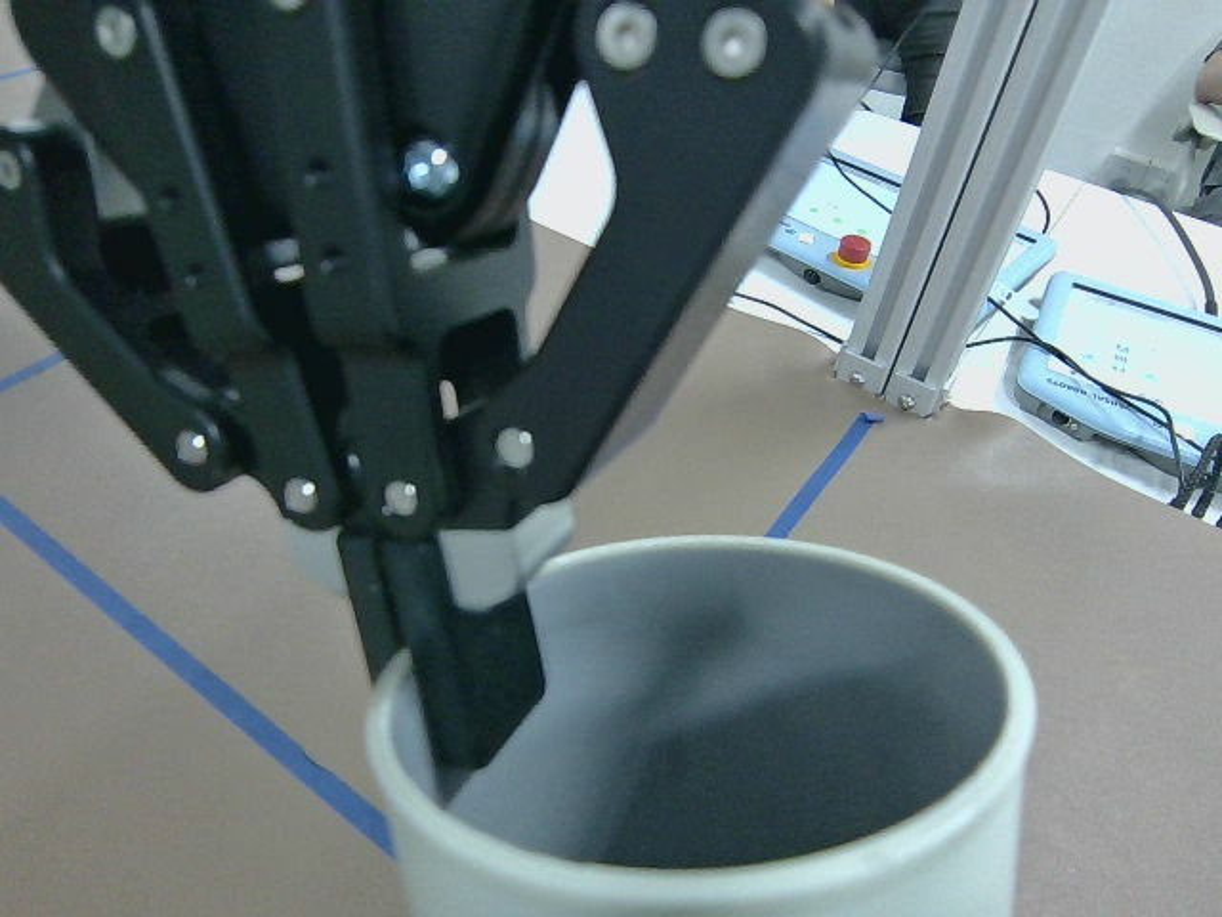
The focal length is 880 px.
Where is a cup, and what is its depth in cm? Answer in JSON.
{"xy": [778, 726], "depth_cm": 15.3}
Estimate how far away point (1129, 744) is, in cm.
39.1
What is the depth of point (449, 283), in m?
0.098
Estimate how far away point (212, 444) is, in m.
0.115
